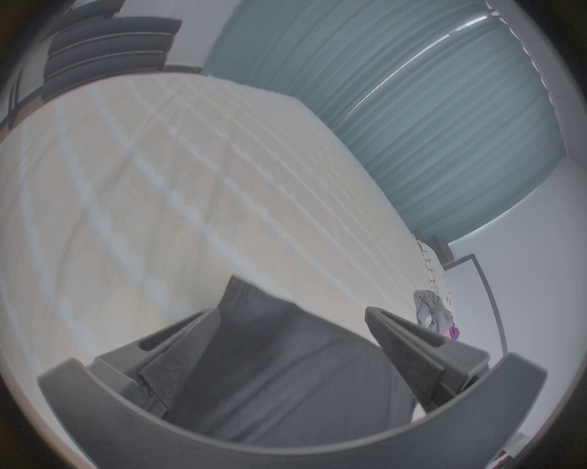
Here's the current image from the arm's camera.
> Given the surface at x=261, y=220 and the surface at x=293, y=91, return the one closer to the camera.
The surface at x=261, y=220.
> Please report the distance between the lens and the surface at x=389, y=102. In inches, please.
36.2 inches.
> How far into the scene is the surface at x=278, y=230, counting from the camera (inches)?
9.1 inches.
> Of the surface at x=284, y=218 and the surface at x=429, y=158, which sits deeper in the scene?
The surface at x=429, y=158.
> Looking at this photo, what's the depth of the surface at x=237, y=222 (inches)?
7.6 inches.
